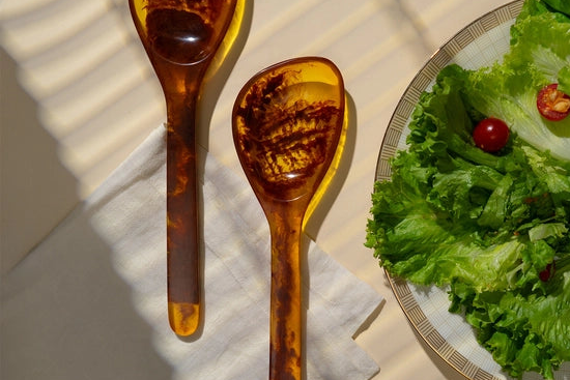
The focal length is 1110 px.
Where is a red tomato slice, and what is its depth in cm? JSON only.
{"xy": [553, 103], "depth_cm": 74.1}
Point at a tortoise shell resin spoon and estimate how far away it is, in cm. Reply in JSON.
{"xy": [285, 194], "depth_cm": 79.4}
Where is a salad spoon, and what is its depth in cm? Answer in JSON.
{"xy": [181, 63], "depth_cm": 80.9}
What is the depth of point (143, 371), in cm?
81.4
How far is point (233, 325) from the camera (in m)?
0.808
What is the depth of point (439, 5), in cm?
80.7
